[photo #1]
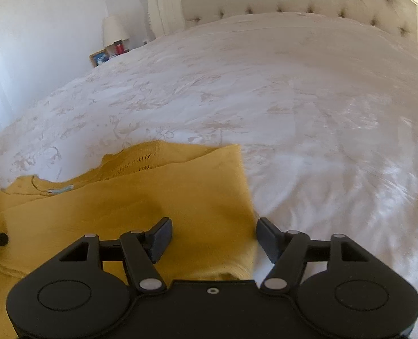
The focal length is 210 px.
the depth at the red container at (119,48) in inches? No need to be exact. 44 inches.
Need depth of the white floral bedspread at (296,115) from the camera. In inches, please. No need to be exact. 10 inches.
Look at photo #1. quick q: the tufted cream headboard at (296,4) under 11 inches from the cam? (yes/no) No.
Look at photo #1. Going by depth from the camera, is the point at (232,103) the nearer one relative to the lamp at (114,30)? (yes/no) Yes.
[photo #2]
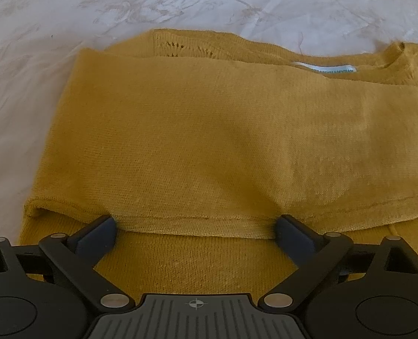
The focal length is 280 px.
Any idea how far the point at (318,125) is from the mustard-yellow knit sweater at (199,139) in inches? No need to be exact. 3 inches.
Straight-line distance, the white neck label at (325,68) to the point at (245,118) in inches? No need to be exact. 3 inches.
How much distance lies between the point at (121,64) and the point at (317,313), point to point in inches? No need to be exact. 7 inches.
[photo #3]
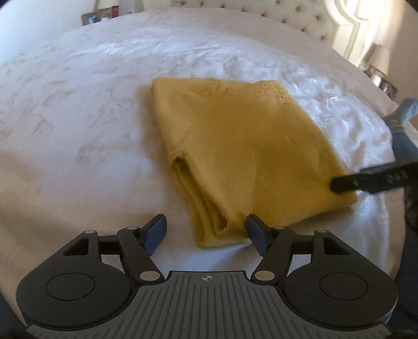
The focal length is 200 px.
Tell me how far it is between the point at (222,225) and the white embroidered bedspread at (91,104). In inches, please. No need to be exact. 9 inches.
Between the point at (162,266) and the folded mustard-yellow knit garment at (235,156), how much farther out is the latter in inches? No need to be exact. 2 inches.
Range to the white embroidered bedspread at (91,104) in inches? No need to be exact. 8 inches.
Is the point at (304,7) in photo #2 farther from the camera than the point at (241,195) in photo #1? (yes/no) Yes.
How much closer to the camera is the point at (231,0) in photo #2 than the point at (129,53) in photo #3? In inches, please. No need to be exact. 5 inches.
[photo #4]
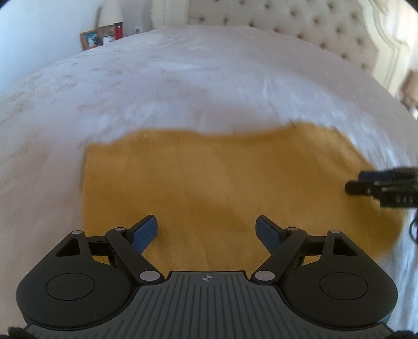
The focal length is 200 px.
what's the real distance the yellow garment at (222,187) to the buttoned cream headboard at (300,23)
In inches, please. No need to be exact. 46 inches.
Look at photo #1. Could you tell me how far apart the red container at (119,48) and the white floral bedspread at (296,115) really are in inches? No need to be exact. 52 inches.
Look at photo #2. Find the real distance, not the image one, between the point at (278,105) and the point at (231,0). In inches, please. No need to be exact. 6 inches.
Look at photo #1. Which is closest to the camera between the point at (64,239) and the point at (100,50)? The point at (64,239).
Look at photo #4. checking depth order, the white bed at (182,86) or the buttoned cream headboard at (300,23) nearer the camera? The white bed.
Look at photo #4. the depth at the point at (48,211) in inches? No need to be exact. 6 inches.
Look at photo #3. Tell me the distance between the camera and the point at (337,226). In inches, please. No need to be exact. 7 inches.
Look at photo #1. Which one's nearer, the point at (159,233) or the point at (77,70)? The point at (159,233).
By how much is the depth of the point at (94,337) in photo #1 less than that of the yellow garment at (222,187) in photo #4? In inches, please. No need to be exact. 7 inches.
